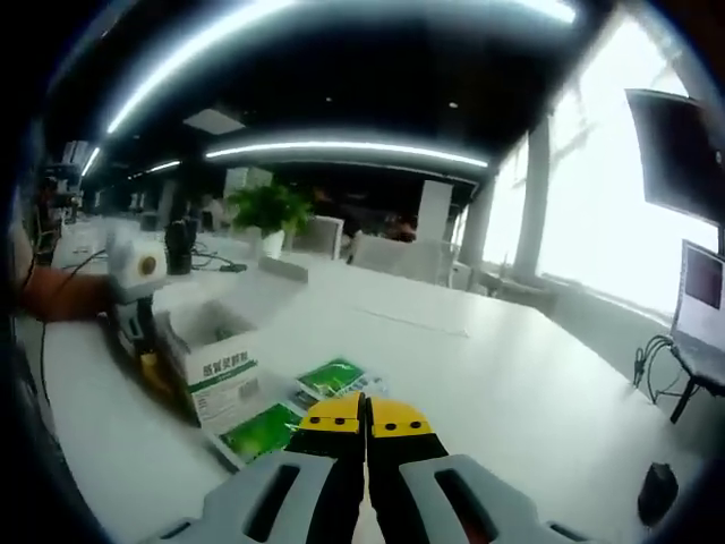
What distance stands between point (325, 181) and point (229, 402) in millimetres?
4848

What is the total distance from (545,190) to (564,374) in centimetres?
230.5

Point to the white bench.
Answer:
[510, 374]

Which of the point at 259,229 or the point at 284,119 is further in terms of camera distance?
the point at 284,119

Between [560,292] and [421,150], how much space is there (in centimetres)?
317.6

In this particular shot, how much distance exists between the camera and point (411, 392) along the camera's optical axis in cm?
26.1

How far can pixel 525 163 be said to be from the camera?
8.208ft

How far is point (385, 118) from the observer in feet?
9.239

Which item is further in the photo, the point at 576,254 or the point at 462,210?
the point at 462,210

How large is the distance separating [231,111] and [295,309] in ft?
12.489

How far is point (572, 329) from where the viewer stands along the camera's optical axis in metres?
1.083

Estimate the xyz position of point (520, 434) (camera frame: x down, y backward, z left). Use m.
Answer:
(0.171, -0.185, -0.161)

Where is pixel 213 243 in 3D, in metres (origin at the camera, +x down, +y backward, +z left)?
(-0.193, -1.068, 0.861)

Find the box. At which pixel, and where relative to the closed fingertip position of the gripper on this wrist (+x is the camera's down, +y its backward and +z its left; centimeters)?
[221, 368], offset (1.5, -2.2, 13.0)

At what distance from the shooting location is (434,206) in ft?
15.602

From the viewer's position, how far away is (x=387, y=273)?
48.44 inches

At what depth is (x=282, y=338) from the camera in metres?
0.331

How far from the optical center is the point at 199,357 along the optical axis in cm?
13.1

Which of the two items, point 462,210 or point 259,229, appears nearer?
point 259,229
